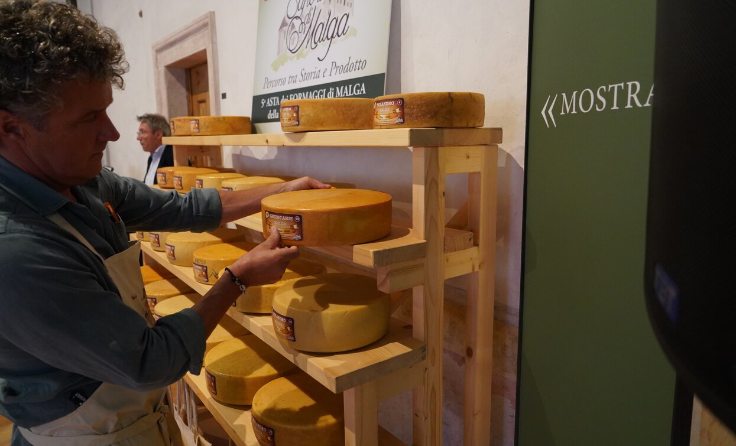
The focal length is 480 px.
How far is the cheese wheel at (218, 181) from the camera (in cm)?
198.7
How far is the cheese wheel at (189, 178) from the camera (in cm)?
218.4
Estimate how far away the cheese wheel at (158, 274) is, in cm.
271.5
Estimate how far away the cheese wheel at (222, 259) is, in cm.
179.9
